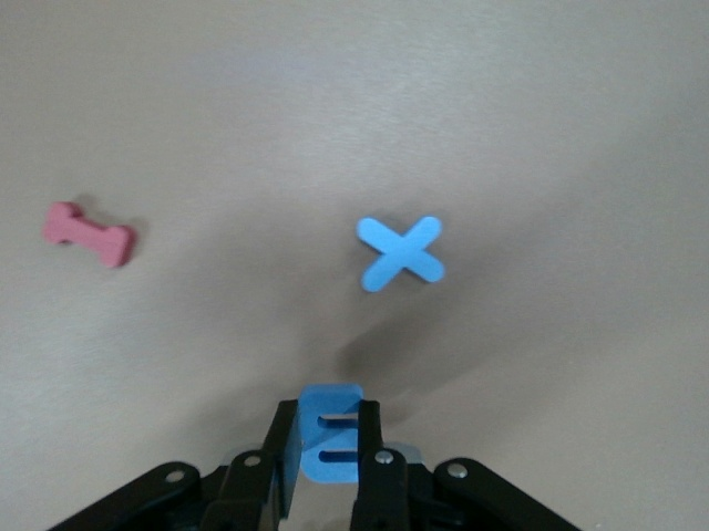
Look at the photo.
Taking 10 cm as the threshold, is the dark red letter at pixel (90, 232) beyond it from the camera? (Y/N)
Y.
Let me know whether the spot at (661, 471) is farther from the camera than 10 cm. (Y/N)
Y.
Tell me how far into the scene the spot at (630, 34) sits, measured from the camera. Answer in cm.
15.5 cm.
Find the distance between the spot at (277, 70) and the camera. Answer in cm.
15.9 cm.
What distance separates the spot at (463, 149) from the camera? Answer in cm.
16.3 cm.
Quick one: depth of the spot at (256, 58)? Answer in cm.
15.9 cm.
From the viewpoint of this shot, is the spot at (407, 274) under 40 cm away? (Y/N)
Y.
Find the depth of the spot at (115, 33). Answer in cm.
15.8 cm.
